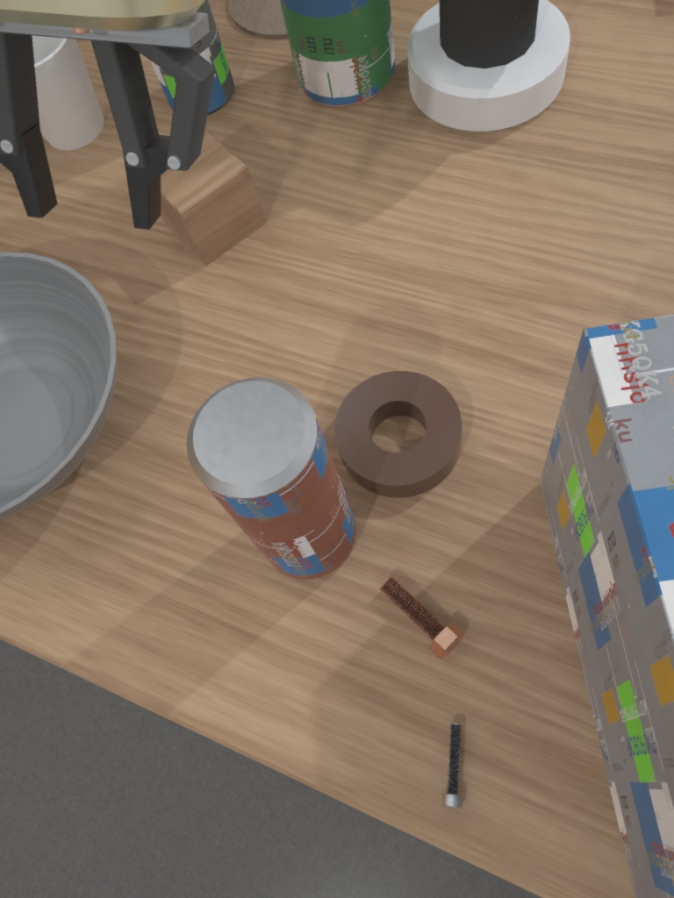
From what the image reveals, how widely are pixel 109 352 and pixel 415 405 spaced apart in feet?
0.598

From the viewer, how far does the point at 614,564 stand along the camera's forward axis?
267 millimetres

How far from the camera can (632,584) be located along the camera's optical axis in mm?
248

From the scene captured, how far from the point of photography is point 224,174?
457 millimetres

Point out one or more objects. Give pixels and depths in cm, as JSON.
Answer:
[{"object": "can", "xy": [274, 474], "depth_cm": 27.6}]

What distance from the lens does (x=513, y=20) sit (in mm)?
458

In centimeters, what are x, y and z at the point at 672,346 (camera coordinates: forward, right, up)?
(25.3, 11.7, 3.6)

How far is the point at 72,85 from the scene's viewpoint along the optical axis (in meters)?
0.519

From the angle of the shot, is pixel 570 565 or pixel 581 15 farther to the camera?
pixel 581 15

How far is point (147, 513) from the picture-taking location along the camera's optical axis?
426mm

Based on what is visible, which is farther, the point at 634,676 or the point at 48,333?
the point at 48,333

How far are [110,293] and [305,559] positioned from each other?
25.6 cm

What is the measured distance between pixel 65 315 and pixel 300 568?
9.05 inches

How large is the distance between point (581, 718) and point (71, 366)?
14.22 inches

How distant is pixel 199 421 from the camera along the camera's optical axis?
290mm

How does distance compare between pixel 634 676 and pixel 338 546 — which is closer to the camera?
pixel 634 676

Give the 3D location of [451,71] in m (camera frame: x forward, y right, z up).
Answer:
(0.489, 0.077, 0.253)

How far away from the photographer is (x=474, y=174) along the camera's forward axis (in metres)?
0.495
